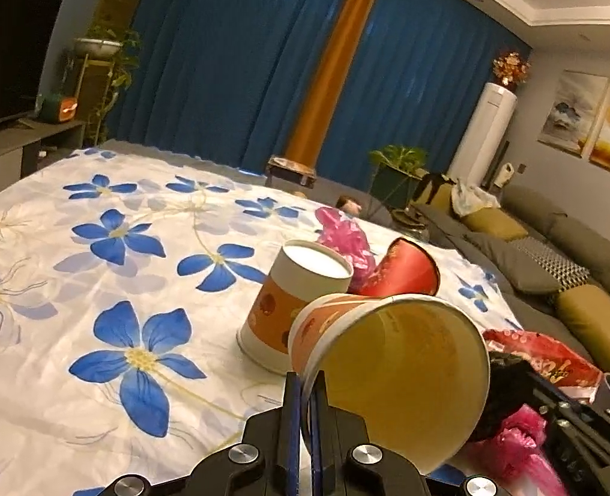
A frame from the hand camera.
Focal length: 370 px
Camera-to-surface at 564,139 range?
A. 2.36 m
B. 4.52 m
A
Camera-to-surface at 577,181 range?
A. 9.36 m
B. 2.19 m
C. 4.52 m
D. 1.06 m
B
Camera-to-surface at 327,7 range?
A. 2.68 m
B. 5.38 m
A
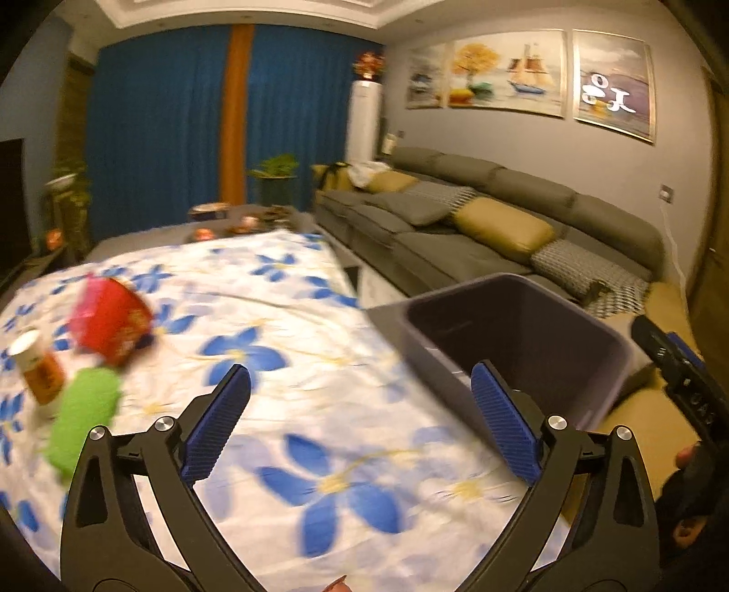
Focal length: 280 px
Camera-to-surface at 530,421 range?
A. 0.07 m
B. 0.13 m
A
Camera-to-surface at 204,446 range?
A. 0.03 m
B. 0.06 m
B
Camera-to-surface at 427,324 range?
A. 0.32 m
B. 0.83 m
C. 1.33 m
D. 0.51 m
A
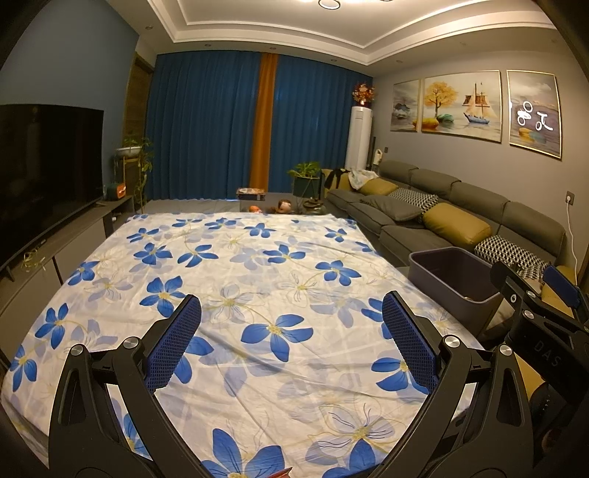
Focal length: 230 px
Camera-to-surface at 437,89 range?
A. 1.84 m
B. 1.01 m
A
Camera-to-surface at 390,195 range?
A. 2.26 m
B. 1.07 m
A
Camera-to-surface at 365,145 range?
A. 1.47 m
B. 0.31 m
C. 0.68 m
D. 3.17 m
D
